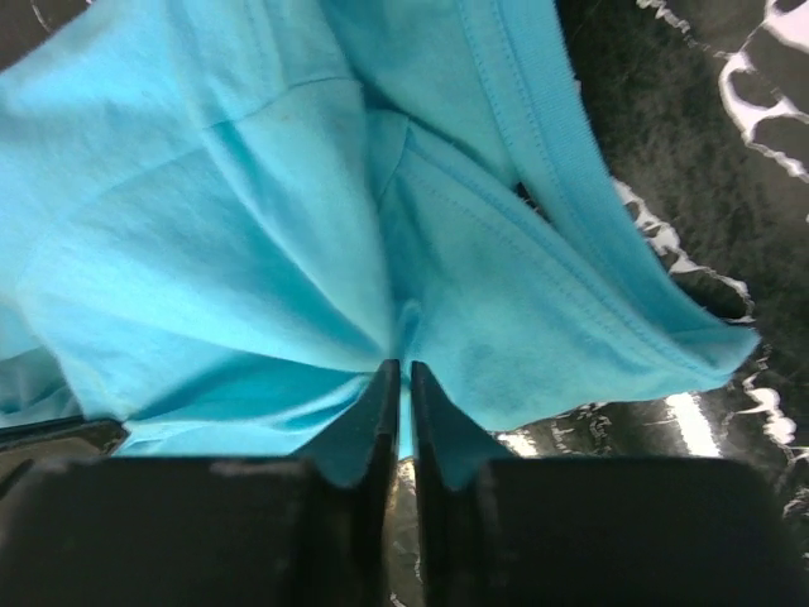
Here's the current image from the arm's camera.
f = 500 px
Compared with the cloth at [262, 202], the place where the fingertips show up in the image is lower.
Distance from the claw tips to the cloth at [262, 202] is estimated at 6 cm.
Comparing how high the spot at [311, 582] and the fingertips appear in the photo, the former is lower.
